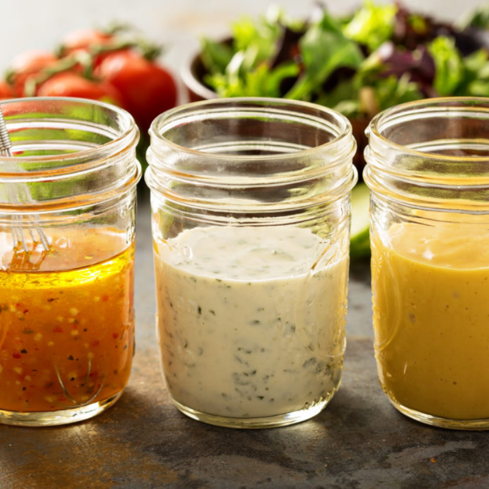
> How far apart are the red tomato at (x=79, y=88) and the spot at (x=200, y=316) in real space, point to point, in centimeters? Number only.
26.6
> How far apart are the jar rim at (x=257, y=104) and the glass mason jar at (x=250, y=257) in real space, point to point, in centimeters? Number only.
6.5
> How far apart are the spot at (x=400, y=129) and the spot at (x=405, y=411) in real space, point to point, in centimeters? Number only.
9.8
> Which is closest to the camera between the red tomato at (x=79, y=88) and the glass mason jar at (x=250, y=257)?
glass mason jar
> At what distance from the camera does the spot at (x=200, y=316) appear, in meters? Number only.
0.432
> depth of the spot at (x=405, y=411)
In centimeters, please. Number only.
45.2
